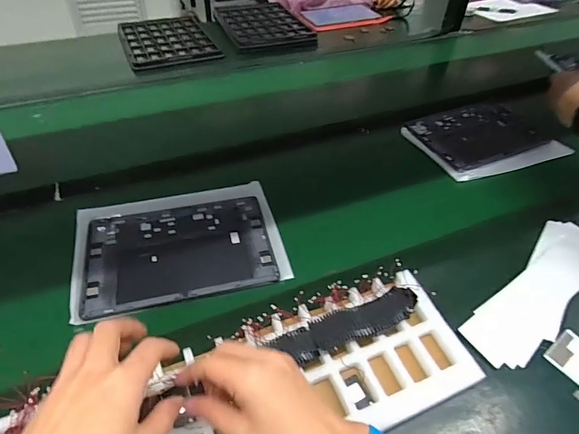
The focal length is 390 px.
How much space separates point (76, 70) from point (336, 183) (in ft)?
2.721

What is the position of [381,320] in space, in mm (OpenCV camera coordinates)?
(105, 118, 441)

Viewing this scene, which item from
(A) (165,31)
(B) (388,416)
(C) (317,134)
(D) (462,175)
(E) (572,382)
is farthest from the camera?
(A) (165,31)

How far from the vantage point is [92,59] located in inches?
43.91

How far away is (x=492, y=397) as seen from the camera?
42.5cm

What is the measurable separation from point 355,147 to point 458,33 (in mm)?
603

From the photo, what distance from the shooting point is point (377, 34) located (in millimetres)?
1141

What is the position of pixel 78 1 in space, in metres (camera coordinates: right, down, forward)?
(-1.148, -1.172, 2.100)

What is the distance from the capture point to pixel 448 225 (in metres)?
0.610

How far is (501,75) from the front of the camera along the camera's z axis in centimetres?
169.8

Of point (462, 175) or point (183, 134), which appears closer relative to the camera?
point (462, 175)

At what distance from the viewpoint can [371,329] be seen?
1.425ft

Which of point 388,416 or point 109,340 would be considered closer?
point 109,340

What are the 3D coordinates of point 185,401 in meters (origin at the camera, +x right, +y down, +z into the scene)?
(-0.086, 0.153, 0.321)

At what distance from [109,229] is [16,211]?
0.573 ft

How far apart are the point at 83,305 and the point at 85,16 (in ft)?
7.381

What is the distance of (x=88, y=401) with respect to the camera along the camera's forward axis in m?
0.245

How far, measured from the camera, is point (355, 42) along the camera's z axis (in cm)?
109.0

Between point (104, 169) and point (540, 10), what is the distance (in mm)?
1347

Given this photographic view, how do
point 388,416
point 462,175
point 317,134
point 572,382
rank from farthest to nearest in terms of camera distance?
point 317,134
point 462,175
point 572,382
point 388,416

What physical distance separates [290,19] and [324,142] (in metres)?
0.565

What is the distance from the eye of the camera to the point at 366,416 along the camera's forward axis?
1.260ft

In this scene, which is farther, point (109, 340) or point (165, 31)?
point (165, 31)
